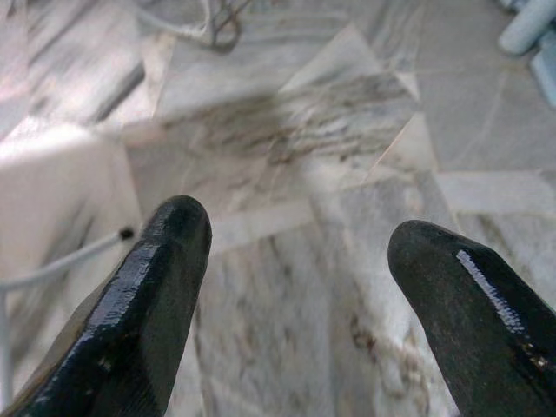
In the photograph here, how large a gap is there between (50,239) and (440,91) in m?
1.02

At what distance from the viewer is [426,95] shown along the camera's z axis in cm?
93.2

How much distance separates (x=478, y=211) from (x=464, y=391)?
0.86 metres

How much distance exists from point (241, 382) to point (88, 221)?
0.49 m

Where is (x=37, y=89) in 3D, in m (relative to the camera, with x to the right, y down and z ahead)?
(-0.634, -0.306, 0.923)

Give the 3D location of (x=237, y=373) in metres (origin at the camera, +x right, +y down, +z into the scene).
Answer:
(-0.085, 0.322, 0.688)

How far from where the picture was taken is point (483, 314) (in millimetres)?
63

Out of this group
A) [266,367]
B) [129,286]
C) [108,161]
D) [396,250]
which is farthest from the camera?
[108,161]

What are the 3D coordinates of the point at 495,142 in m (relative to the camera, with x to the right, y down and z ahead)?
(0.534, -0.161, 0.883)

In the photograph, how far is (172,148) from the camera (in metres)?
0.87

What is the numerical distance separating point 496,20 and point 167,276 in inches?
50.67

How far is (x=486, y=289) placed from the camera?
6.3 cm

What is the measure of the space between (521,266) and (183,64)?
96.1 centimetres

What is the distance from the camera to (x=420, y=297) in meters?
0.09

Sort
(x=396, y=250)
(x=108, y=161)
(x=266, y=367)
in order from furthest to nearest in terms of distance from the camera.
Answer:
1. (x=108, y=161)
2. (x=266, y=367)
3. (x=396, y=250)

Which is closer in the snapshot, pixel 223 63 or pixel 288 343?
pixel 288 343

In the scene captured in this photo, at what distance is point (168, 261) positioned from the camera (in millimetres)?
69

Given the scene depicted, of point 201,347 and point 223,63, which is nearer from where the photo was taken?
point 201,347

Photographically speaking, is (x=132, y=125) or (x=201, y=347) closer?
(x=201, y=347)

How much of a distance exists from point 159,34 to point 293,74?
39.8cm

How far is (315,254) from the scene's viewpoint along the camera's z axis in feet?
2.56

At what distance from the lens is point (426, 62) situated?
3.187 ft

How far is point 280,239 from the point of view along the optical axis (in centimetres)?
79.5
